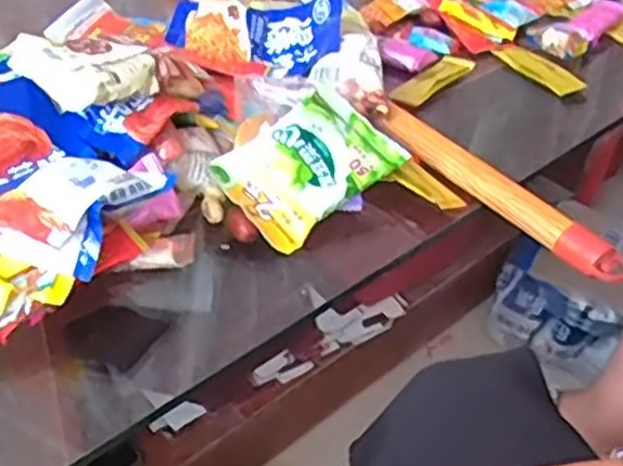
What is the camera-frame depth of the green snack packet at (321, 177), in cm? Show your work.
Opposite edges: (247, 218), (368, 120)
Physical size across the line of sight ≈ 11.3 cm
Size in the image = √((368 − 247)² + (218 − 120)²) = 156 px
Focal length ≈ 760 px
Depth = focal length × physical size ÷ size in the image = 760 × 11.3 ÷ 156 = 55.1 cm
